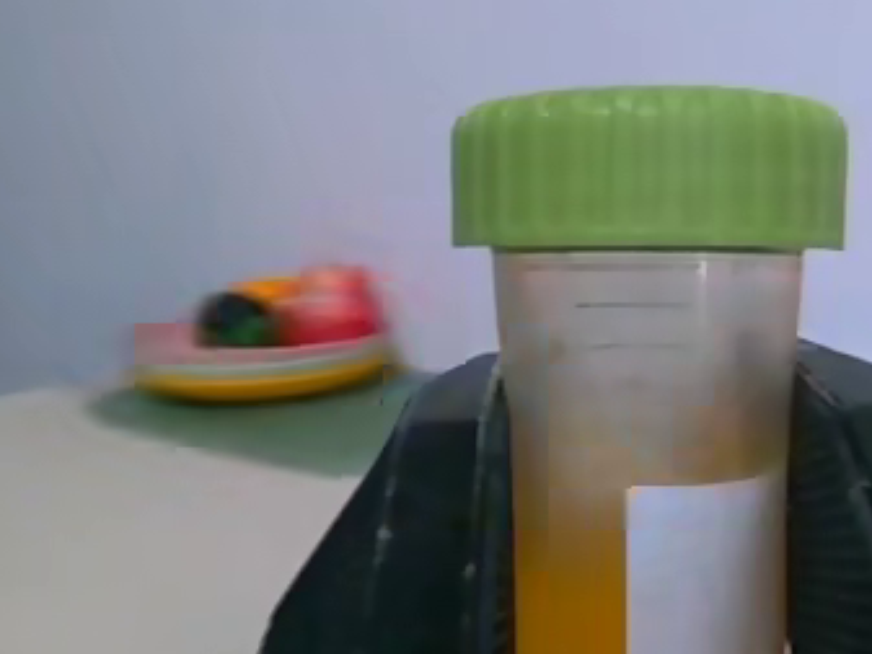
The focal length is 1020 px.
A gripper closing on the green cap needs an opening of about 1.2 cm.
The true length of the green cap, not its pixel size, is 3.3 cm.
